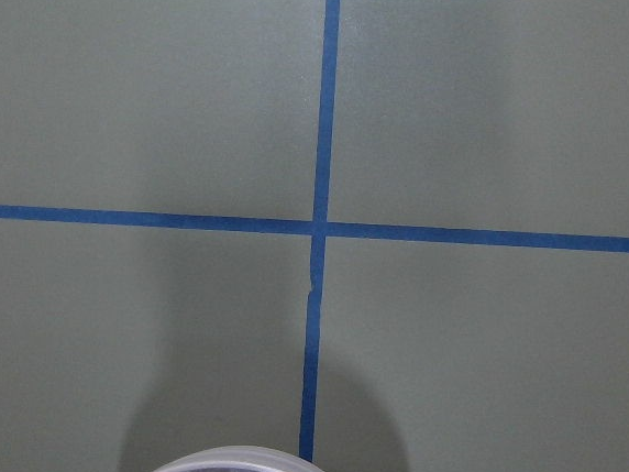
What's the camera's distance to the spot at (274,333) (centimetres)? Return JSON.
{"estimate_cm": 36.0}
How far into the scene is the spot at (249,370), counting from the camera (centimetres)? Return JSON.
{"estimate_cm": 36.1}
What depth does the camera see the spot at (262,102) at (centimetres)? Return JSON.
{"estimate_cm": 36.2}
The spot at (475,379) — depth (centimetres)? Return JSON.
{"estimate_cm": 35.1}
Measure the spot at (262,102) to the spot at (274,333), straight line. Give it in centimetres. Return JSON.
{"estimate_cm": 16.4}
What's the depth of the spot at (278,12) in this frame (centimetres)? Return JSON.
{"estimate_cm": 36.1}
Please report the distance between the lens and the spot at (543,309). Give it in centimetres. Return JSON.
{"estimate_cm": 34.9}
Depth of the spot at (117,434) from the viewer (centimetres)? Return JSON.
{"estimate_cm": 36.7}
